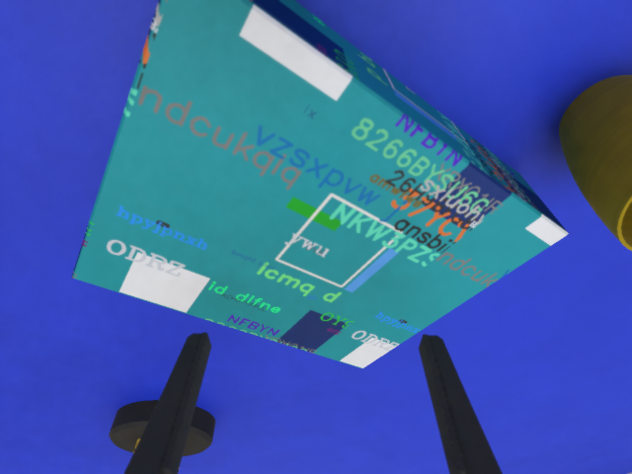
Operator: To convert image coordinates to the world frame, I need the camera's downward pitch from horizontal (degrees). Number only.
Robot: 47
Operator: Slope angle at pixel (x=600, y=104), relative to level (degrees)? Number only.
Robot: 76
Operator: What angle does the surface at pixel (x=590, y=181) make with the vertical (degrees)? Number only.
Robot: 6
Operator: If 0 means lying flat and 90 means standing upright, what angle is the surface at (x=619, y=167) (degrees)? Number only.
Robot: 87
